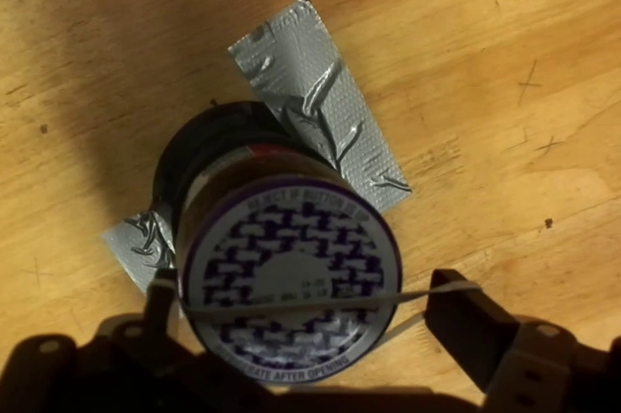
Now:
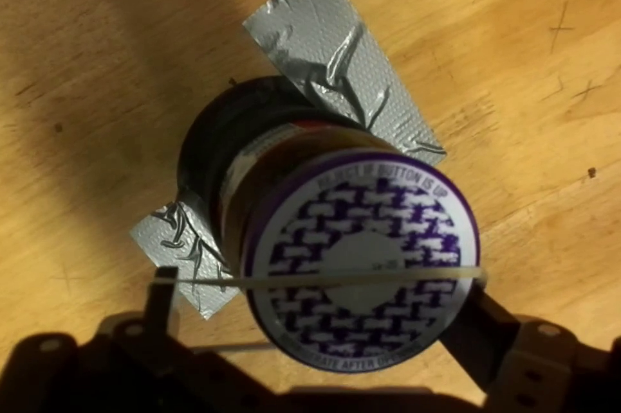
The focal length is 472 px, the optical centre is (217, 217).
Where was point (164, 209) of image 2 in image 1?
[137, 216]
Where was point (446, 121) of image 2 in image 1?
[414, 160]
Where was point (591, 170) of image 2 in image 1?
[548, 221]
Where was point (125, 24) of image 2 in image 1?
[116, 38]
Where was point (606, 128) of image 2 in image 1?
[565, 182]
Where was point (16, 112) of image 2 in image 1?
[5, 110]
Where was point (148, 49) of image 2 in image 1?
[136, 64]
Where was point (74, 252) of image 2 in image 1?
[47, 248]
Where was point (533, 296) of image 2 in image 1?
hidden
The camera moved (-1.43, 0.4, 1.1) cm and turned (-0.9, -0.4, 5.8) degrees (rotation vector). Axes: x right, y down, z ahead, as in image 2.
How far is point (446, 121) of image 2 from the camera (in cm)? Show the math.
In image 1: (414, 160)
Lens distortion: small
Corrected for the turn = (414, 160) rotated by (0.9, 0.4, -5.8) degrees = (411, 132)
Disparity in x = 411 - 446 = -35 px
Pixels from centre = 411 - 217 = 194 px
Depth = (focal length * move right - pixels from centre * move ahead) / disparity = (472 * (-1.43) - 194 * 1.1) / (-35) = (-674.96 - 213.4) / (-35) = -888.36 / (-35) = 25.4 cm
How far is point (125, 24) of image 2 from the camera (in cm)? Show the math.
In image 1: (116, 38)
Lens distortion: small
Corrected for the turn = (116, 38) rotated by (0.9, 0.4, -5.8) degrees = (101, 41)
Disparity in x = 101 - 125 = -24 px
Pixels from centre = 101 - 217 = -116 px
Depth = (focal length * move right - pixels from centre * move ahead) / disparity = (472 * (-1.43) - (-116) * 1.1) / (-24) = (-674.96 - (-127.6)) / (-24) = -547.36 / (-24) = 22.8 cm
